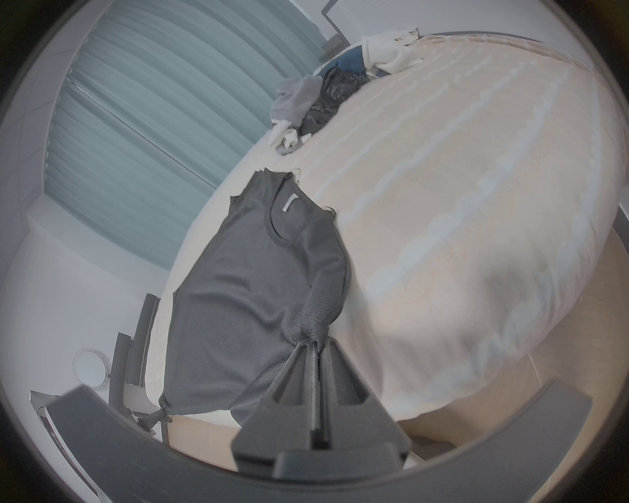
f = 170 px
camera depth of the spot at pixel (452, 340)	72 mm
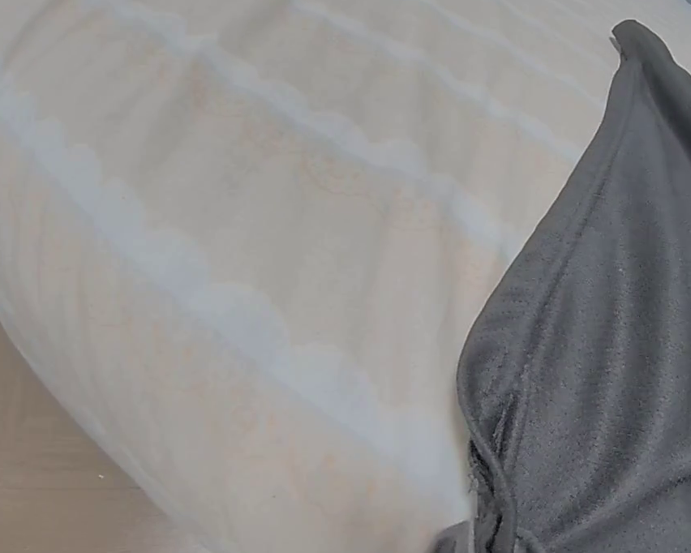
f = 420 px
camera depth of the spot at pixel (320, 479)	98 mm
